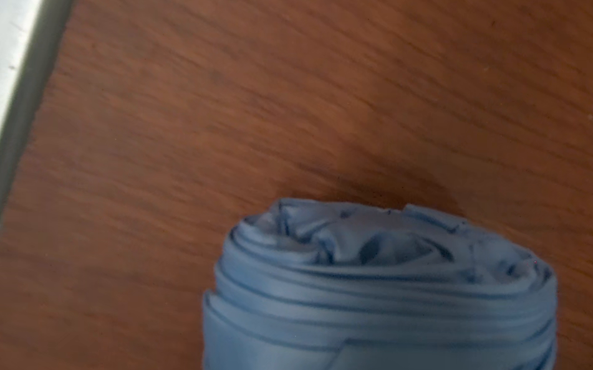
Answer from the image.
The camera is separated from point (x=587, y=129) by 10 cm.
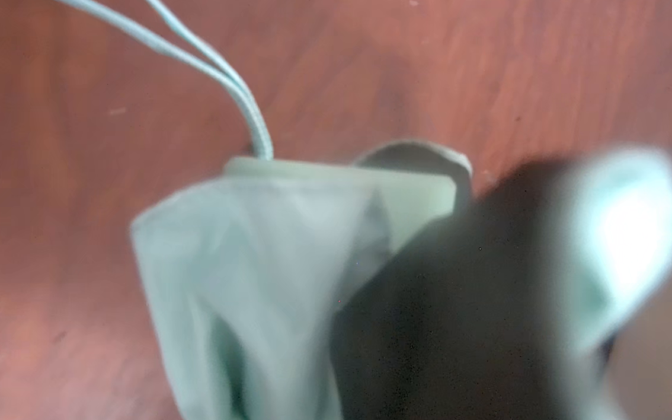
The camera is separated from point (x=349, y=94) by 12 cm.
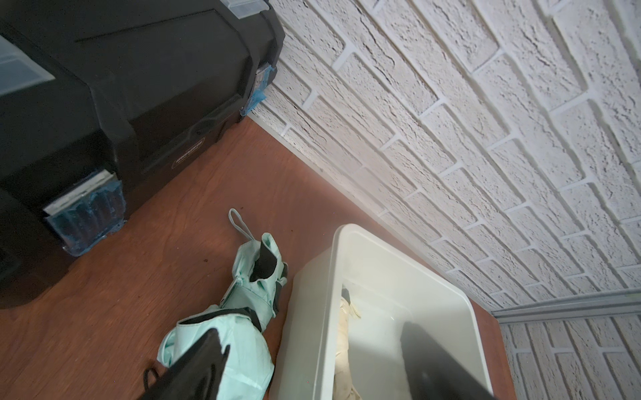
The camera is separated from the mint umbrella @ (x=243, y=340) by 22 cm.
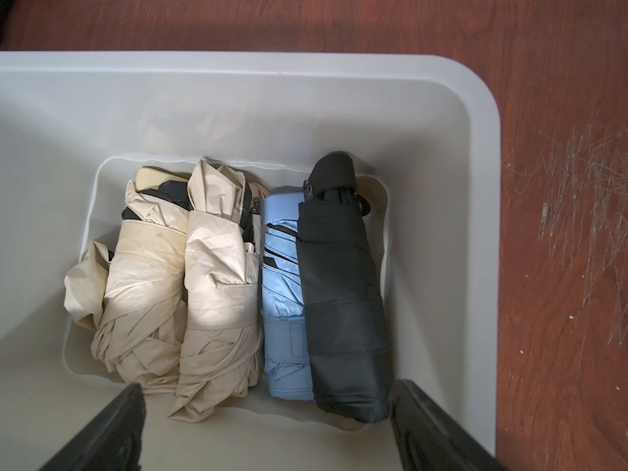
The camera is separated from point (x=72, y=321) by 22 cm.
